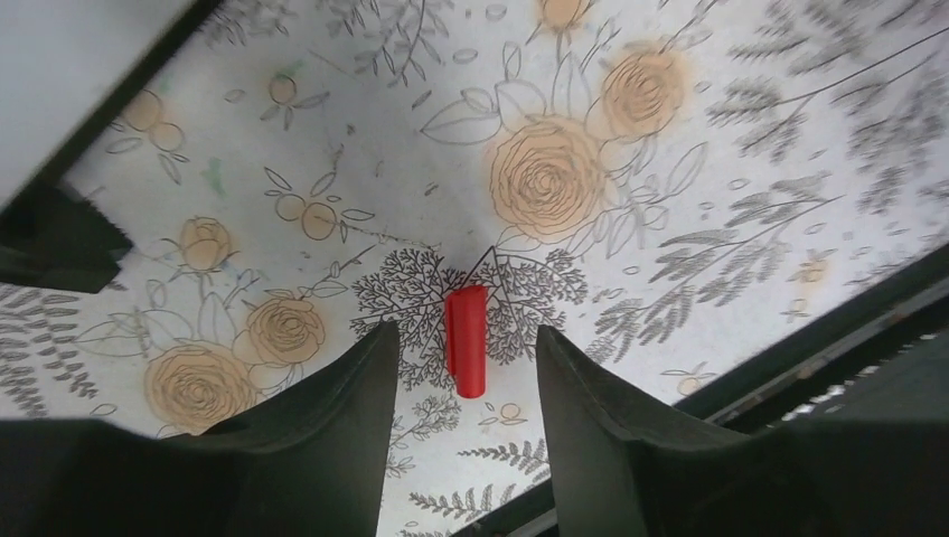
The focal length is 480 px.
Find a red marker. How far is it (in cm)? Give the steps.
Location: (466, 302)
Edge pixels: (447, 341), (485, 341)
Apparent span = 485 - 447 = 38 px
True span ≈ 1.4 cm
Depth = focal length · true span / apparent span = 480 · 1.4 / 38 = 17.7 cm
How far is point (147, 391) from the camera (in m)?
0.174
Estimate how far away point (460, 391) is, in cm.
17.8
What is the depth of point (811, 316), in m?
0.189
